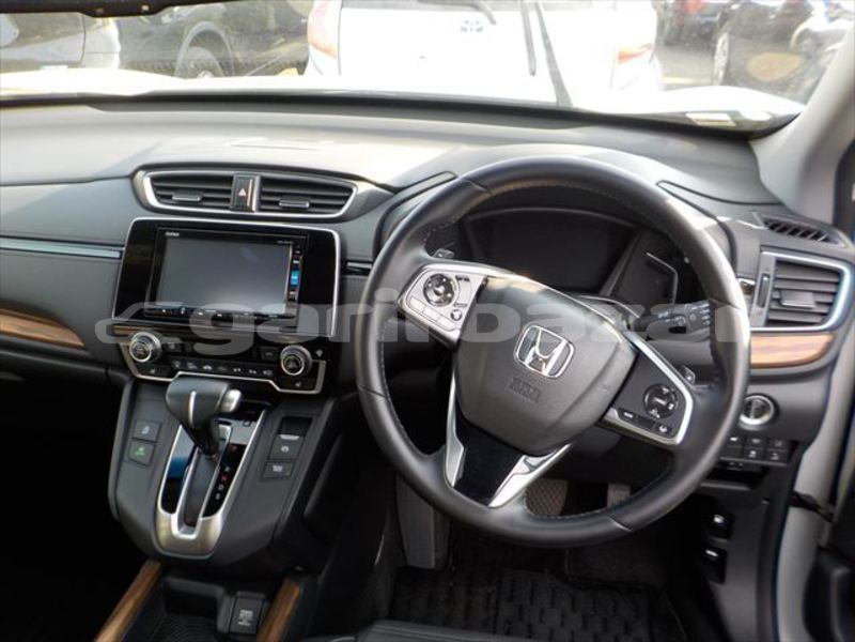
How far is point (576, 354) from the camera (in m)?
0.68
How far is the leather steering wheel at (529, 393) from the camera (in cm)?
72.6
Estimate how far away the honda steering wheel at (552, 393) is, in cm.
72.6
